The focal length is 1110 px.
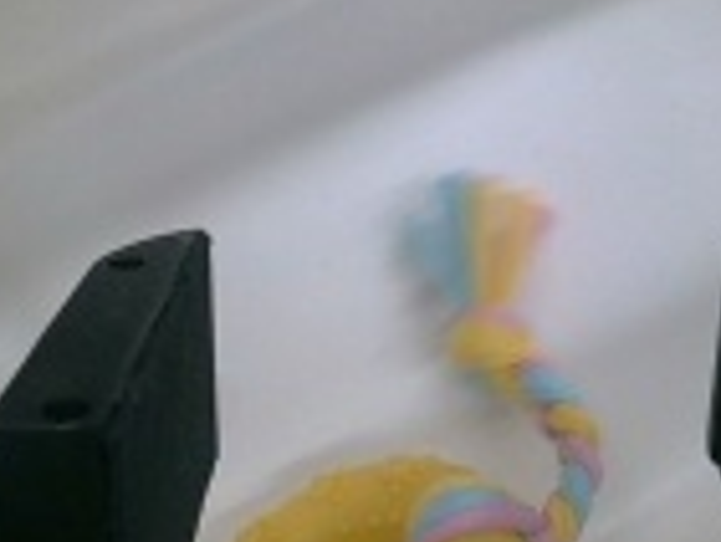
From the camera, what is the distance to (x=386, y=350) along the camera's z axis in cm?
26.0

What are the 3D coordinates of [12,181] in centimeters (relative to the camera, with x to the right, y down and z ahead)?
(-8.0, -2.1, 25.3)

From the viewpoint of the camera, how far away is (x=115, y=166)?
259 millimetres

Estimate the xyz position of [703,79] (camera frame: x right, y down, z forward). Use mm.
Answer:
(89, -50, 286)

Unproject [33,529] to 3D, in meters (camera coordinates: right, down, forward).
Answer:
(-0.022, 0.017, 0.073)

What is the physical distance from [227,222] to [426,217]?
0.157 ft

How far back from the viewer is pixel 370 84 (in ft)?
0.90

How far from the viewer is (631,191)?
0.28m

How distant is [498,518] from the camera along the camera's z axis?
23.8cm

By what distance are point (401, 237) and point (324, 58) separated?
0.158 feet

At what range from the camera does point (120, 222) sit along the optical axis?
0.846 ft

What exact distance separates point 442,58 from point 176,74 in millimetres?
66

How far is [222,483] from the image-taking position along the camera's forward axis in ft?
0.82

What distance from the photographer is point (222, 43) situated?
10.49 inches

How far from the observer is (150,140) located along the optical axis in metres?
0.26

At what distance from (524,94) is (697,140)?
0.05 m

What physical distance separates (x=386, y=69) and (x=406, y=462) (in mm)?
97

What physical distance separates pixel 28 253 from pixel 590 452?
137mm
